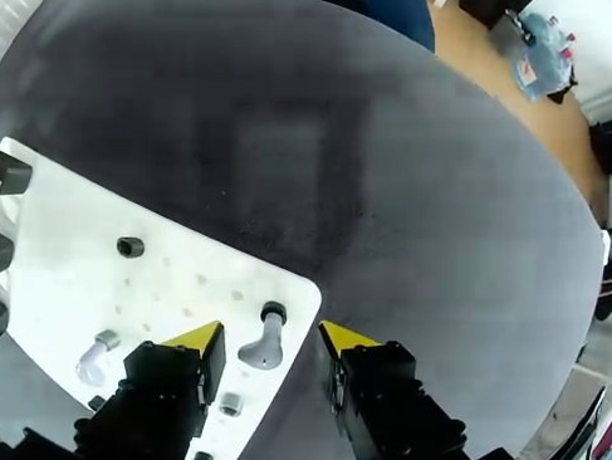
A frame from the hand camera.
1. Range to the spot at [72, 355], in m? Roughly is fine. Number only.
0.11
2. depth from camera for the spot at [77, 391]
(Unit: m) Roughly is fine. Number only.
0.11
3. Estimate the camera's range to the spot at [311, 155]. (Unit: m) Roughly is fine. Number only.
0.14
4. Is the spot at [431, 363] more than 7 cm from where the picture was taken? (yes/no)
yes
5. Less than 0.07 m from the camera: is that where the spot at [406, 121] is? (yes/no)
no
